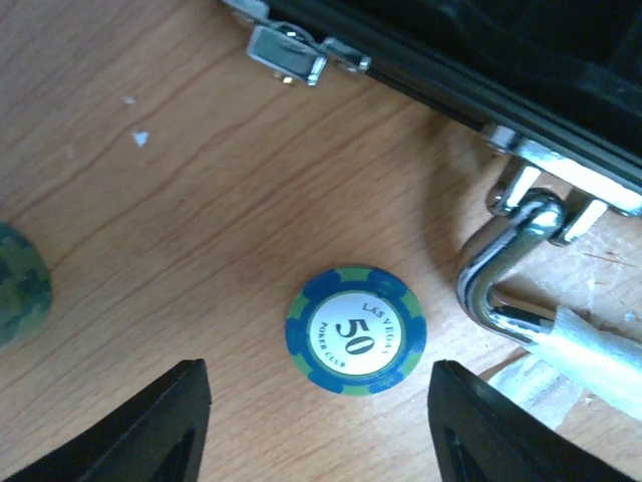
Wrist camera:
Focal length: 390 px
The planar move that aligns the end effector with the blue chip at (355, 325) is 1.0 cm right and 0.4 cm up.
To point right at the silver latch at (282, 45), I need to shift 0.7 cm left and 7.4 cm up.
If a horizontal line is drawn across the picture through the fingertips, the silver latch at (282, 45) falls above it.
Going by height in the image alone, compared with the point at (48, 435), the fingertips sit higher.
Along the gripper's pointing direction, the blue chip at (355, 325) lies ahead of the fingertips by 1.8 cm.
